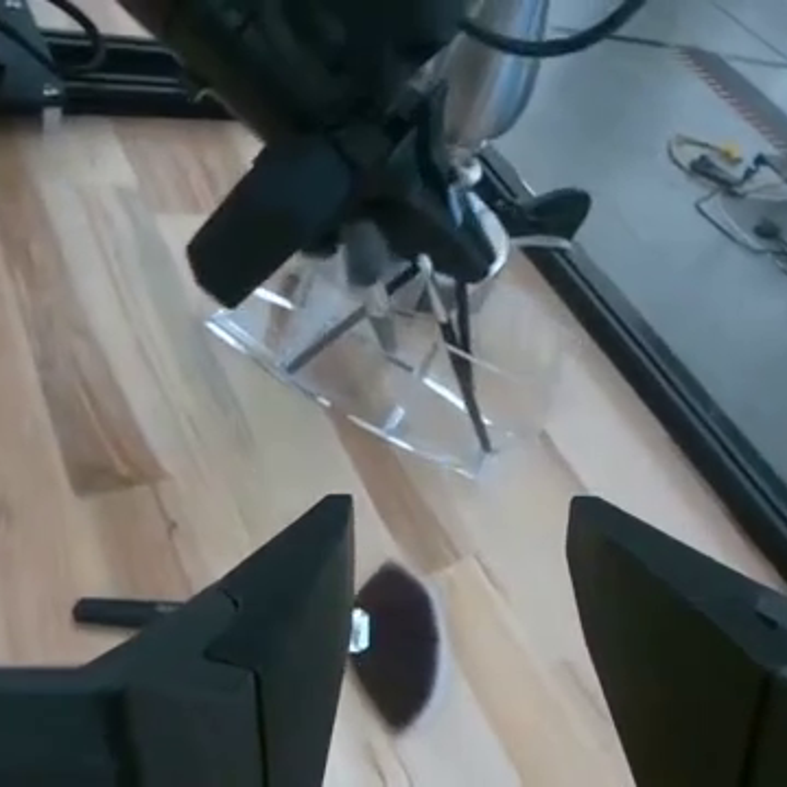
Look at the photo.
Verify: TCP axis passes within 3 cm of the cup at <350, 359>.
No.
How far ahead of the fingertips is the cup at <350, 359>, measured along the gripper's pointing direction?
29.7 cm.
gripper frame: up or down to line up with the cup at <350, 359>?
Down.
